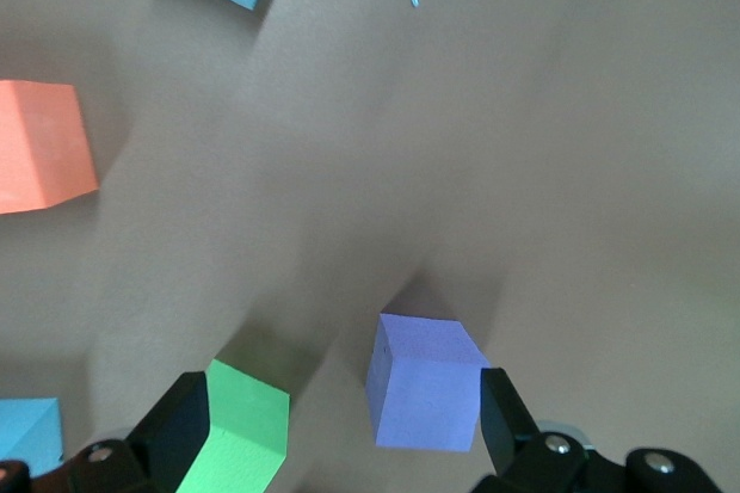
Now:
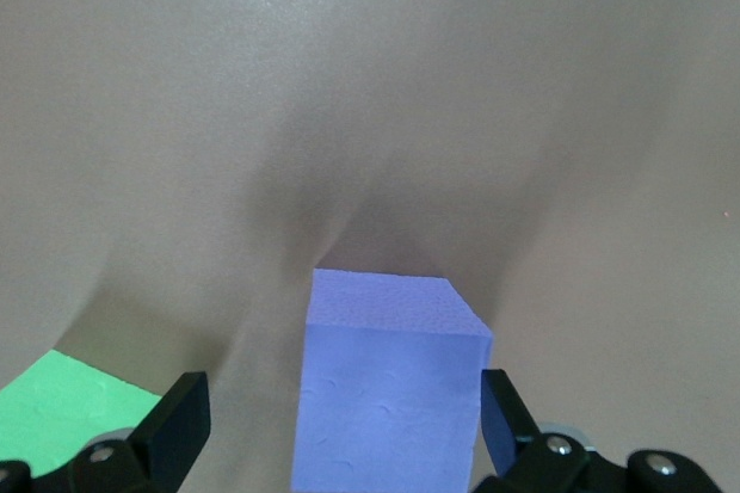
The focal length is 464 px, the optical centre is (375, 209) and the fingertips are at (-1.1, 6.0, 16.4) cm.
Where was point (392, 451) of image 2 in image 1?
[432, 426]
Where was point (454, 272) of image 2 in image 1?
[464, 316]
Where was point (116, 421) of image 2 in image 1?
[262, 405]
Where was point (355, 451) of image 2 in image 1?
[412, 425]
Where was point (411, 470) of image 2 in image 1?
[441, 436]
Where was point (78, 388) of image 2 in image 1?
[234, 384]
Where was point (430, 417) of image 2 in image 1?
[453, 408]
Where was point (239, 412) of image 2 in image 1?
[329, 400]
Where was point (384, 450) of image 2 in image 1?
[428, 425]
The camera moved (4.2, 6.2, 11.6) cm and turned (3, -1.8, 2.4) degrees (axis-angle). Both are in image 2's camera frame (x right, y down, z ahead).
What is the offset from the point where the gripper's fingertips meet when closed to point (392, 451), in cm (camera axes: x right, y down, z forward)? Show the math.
Match in image 1: (432, 426)
Lens distortion: small
Without the rotation = (432, 426) rotated by (-3, 1.8, -2.4) degrees = (458, 455)
Disparity in x = 458 - 392 = 66 px
Pixels from centre = 458 - 375 = 83 px
Depth = (focal length * move right - pixels from centre * move ahead) / disparity = (464 * 4.2 - 83 * 11.6) / 66 = (1948.8 - 962.8) / 66 = 986 / 66 = 14.9 cm
Right of the camera = (x - centre x) * depth / focal length = (392 - 375) * 14.9 / 464 = 0.5 cm
Down from the camera = (y - centre y) * depth / focal length = (451 - 209) * 14.9 / 464 = 7.8 cm
From the fingertips = (right, down, depth) - fingertips = (0.5, 7.8, 14.9) - (-1.1, 6.0, 16.4) = (1.6, 1.8, -1.5) cm
Between the fingers? maybe
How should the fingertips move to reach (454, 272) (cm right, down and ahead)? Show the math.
Match in image 1: (464, 316)
Lens distortion: small
Without the rotation = (464, 316) rotated by (-3, 1.8, -2.4) degrees = (486, 339)
Disparity in y = 339 - 272 = 67 px
Pixels from centre = 339 - 209 = 130 px
Depth = (focal length * move down - pixels from centre * move ahead) / disparity = (464 * 6.2 - 130 * 11.6) / 67 = (2876.8 - 1508) / 67 = 1368.8 / 67 = 20.4 cm
Right of the camera = (x - centre x) * depth / focal length = (454 - 375) * 20.4 / 464 = 3.5 cm
Down from the camera = (y - centre y) * depth / focal length = (272 - 209) * 20.4 / 464 = 2.8 cm
From the fingertips = (right, down, depth) - fingertips = (3.5, 2.8, 20.4) - (-1.1, 6.0, 16.4) = (4.6, -3.2, 4.0) cm
Between the fingers? no
